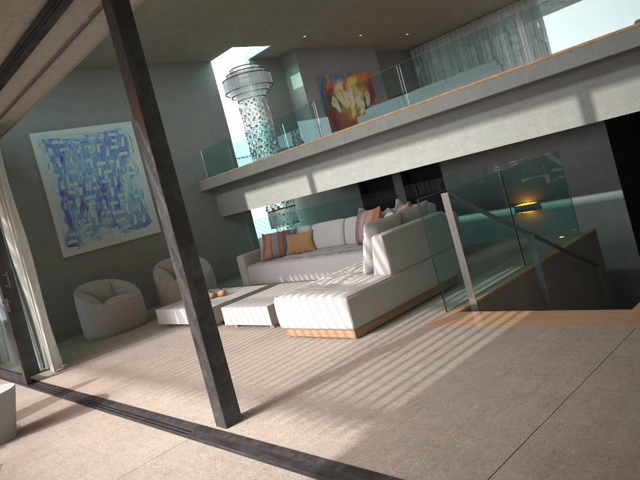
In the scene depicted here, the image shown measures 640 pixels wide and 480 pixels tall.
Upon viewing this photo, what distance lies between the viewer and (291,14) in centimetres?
969

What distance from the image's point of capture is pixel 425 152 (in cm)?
735

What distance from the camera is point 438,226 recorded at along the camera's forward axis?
4950mm

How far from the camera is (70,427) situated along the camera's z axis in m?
4.61

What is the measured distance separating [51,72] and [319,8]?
5.77 m

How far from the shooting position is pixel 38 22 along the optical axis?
3940 mm

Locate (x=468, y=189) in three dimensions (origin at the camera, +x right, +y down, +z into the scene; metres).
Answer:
(1.37, -0.46, 5.30)

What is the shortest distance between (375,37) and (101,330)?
8843mm

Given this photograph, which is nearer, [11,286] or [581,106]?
[581,106]

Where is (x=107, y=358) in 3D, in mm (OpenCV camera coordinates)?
(-2449, 1362, 6780)

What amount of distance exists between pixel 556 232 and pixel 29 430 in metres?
5.40

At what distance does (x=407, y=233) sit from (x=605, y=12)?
284cm

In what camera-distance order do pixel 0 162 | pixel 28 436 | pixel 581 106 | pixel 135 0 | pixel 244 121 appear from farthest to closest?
pixel 244 121, pixel 0 162, pixel 581 106, pixel 28 436, pixel 135 0

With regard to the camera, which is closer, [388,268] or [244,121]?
[388,268]

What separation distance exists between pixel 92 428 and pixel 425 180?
675 centimetres

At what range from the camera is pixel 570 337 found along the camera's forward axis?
3.60 metres

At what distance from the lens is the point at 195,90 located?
11107 mm

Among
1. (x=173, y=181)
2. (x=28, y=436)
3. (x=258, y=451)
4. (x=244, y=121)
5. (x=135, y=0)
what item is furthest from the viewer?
(x=244, y=121)

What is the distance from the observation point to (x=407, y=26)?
41.9 feet

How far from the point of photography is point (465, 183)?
5.27 meters

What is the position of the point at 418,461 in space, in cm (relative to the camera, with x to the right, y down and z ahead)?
(44, 98, 265)

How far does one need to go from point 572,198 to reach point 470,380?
5.34 m
